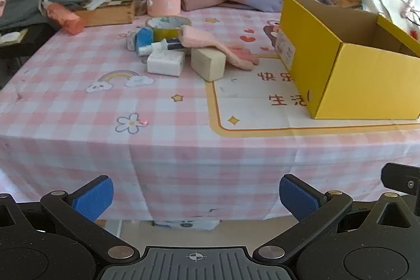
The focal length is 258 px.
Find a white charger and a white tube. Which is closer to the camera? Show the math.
White charger: at (165, 63), depth ≈ 38.2 cm
White tube: at (161, 45), depth ≈ 42.2 cm
Comparison: 38.2 < 42.2
Closer: white charger
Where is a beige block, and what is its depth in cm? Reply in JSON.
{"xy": [208, 63], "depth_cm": 36.9}
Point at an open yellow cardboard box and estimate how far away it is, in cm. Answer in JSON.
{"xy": [358, 70], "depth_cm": 27.3}
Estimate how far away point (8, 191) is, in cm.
36.9
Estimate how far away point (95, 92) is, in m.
0.36
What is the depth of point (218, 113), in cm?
33.1
